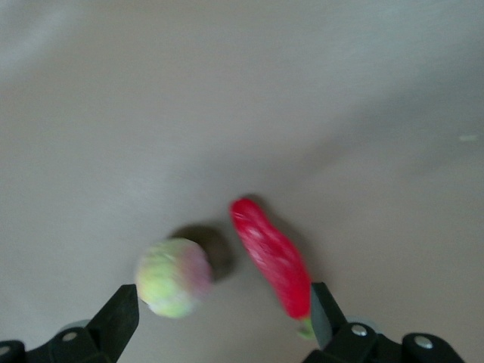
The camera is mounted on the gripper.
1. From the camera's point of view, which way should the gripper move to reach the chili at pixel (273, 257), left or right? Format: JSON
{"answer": "right"}
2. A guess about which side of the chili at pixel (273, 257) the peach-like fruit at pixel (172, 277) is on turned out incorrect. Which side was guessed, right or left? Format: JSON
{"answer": "right"}
